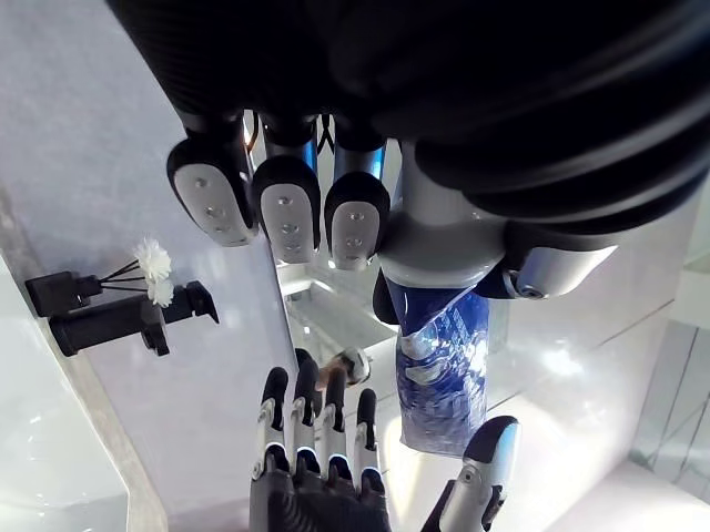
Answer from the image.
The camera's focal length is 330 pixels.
The spot at pixel (447, 417) — depth?
Answer:
~154 mm
Looking at this photo, would you say the spot at pixel (364, 427) is nearer to the camera than the spot at pixel (305, 256)? Write 1 for yes and 0 for no.
Answer:
0
More than 170 mm between the camera and the spot at pixel (470, 267)? Write 1 for yes and 0 for no.
Answer:
0
i need the depth for the spot at pixel (472, 272)
Answer:
~111 mm
Tell me the distance from the viewpoint to the spot at pixel (346, 238).
Answer:
~108 mm
Camera distance of the spot at pixel (408, 203)?
Answer:
~105 mm
